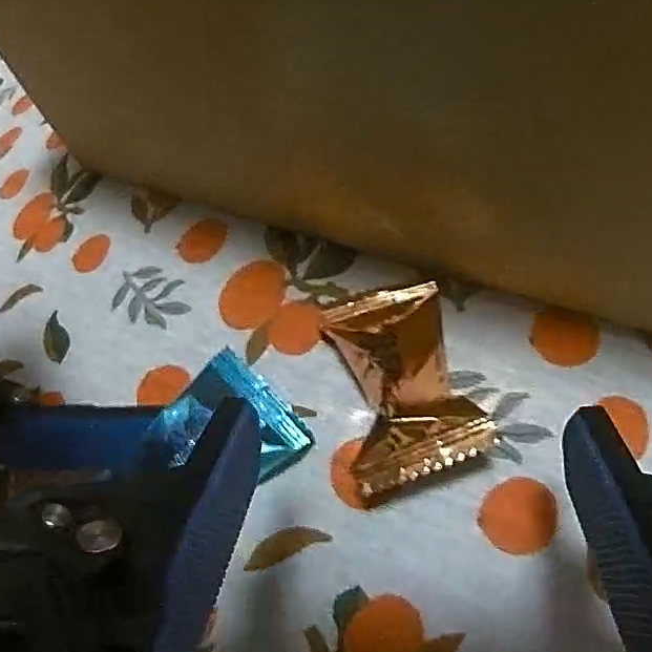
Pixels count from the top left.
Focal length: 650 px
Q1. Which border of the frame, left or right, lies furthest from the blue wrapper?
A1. right

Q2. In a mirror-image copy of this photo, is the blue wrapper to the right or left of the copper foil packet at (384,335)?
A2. right

